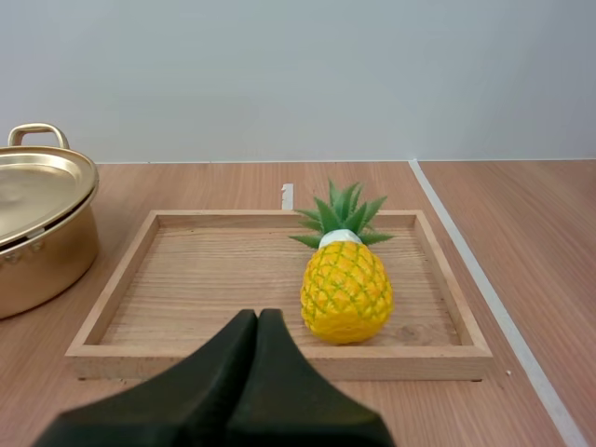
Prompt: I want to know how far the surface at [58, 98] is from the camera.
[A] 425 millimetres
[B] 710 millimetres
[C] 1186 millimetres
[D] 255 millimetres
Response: A

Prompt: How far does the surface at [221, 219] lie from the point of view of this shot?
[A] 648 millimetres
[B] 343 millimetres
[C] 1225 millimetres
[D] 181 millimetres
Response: B

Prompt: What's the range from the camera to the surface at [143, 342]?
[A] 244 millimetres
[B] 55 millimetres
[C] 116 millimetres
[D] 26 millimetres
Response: A

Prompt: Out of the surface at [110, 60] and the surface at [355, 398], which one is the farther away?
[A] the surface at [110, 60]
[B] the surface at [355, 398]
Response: A

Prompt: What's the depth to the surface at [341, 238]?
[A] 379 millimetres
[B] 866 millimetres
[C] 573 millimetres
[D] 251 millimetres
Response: D

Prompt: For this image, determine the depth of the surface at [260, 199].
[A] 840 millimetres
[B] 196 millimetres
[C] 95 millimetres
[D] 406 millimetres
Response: D

